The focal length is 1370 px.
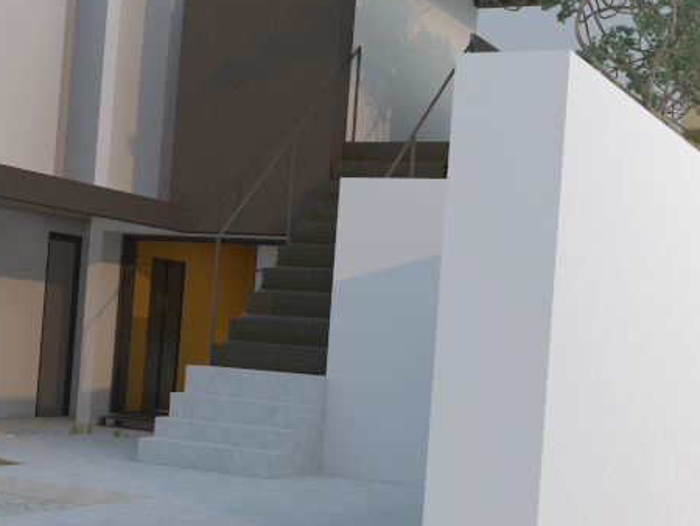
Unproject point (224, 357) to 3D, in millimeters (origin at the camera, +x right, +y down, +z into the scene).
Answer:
(-1004, 755, 10959)

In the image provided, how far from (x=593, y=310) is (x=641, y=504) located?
153cm

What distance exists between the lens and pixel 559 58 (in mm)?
5605

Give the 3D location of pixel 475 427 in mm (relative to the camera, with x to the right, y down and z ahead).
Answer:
(511, 671, 5625)

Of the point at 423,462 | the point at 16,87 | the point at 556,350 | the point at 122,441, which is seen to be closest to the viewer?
the point at 556,350

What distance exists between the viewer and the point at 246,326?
11.2 metres

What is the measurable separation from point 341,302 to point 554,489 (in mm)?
4820

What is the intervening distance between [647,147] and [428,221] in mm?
3387

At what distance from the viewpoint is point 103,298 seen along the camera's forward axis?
47.0 ft

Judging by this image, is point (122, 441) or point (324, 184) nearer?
point (122, 441)

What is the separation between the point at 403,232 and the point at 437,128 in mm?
5319

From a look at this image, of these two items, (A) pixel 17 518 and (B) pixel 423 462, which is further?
(B) pixel 423 462

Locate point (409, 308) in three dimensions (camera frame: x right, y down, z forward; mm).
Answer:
(438, 339, 10133)

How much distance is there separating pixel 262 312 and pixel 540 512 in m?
6.13

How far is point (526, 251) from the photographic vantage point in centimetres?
560

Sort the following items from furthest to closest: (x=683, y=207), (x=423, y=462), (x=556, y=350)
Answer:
(x=423, y=462), (x=683, y=207), (x=556, y=350)

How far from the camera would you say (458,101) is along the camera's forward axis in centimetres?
577

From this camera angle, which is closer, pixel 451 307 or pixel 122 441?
pixel 451 307

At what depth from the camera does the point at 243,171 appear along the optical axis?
13275 mm

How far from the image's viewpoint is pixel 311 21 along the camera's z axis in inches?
516

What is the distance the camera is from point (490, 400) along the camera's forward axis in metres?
5.60

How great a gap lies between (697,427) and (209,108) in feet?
21.9

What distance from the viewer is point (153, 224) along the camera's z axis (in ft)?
42.9
